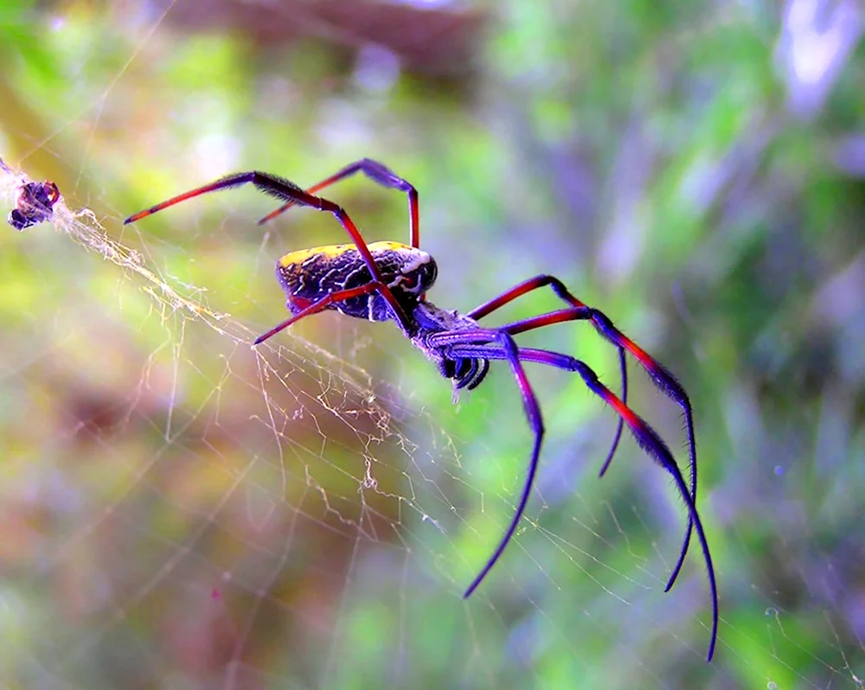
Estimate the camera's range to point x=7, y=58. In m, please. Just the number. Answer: 0.152
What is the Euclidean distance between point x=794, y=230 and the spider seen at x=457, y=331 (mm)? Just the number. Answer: 82
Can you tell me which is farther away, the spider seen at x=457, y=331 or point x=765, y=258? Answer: point x=765, y=258
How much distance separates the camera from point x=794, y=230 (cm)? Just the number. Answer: 16.4
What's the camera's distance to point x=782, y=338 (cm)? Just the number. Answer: 16.0
